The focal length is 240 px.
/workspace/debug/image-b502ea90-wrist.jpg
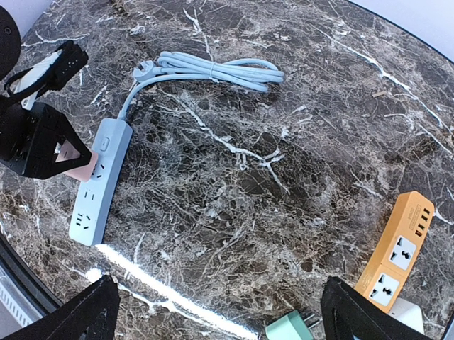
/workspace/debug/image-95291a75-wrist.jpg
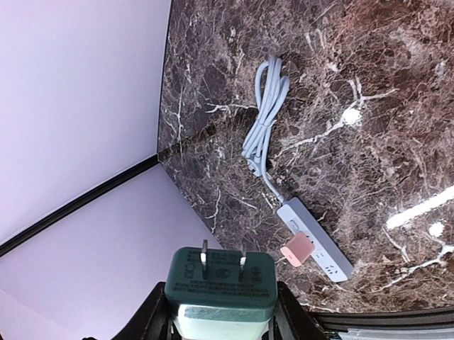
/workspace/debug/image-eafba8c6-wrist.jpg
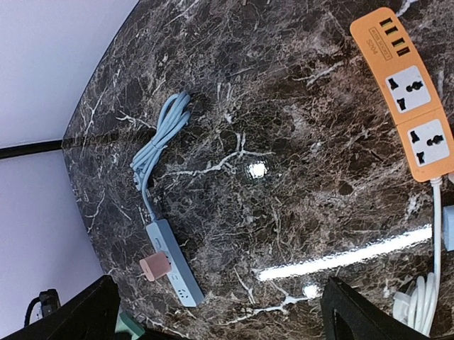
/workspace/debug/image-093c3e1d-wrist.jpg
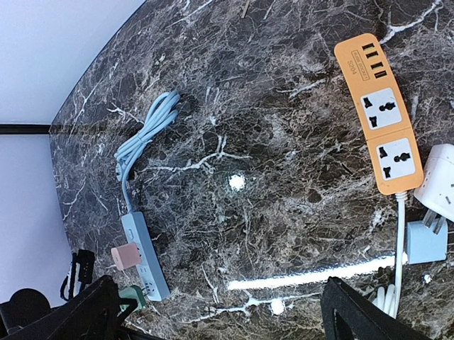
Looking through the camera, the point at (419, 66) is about 182 mm away.
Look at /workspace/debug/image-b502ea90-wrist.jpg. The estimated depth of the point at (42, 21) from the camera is 441 mm.
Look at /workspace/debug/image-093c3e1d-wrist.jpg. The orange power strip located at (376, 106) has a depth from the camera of 192 mm.
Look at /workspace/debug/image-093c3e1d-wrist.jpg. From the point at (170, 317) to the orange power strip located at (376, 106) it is 493 mm.
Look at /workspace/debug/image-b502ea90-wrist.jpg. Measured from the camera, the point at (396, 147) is 282 mm away.
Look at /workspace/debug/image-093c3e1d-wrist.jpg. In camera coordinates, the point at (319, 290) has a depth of 261 mm.
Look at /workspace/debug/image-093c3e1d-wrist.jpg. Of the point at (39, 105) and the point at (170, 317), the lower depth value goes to the point at (170, 317).
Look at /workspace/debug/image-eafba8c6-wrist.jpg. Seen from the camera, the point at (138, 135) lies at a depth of 445 mm.
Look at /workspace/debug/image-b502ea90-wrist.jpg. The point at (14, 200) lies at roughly 330 mm from the camera.
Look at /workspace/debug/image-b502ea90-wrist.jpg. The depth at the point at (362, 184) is 278 mm.
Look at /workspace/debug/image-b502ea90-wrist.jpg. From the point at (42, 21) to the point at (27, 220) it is 519 mm.
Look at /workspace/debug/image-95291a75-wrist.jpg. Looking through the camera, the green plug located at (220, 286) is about 79 mm away.
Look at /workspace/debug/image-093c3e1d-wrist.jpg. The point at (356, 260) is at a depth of 236 mm.
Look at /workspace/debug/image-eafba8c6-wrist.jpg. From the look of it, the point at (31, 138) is 696 mm from the camera.
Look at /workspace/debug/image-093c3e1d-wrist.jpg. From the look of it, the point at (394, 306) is 180 mm from the camera.
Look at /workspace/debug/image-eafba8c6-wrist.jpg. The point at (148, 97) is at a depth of 409 mm.
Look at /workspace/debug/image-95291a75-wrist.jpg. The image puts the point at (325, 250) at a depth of 355 mm.
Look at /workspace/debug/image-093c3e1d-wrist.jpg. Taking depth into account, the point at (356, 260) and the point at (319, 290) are 62 mm apart.
